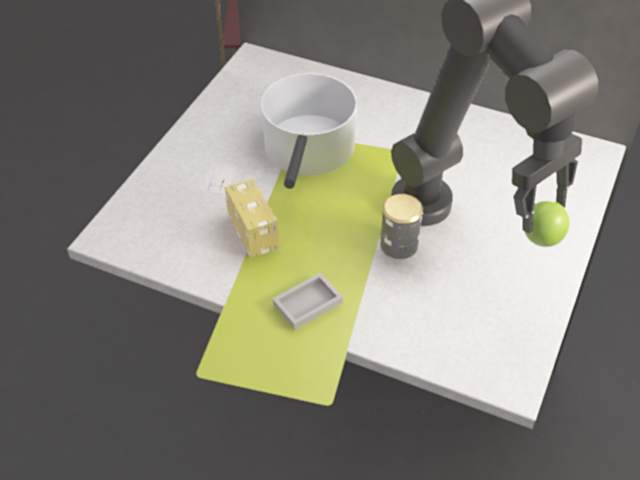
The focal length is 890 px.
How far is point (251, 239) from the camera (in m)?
1.68
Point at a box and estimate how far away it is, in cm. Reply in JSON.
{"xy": [252, 218], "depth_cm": 168.0}
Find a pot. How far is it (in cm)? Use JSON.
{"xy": [309, 114], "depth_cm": 199.8}
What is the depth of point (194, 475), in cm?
235.5
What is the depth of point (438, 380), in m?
1.53
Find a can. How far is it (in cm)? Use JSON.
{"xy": [400, 226], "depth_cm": 164.3}
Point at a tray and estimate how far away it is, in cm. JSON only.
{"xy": [307, 301], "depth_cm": 164.4}
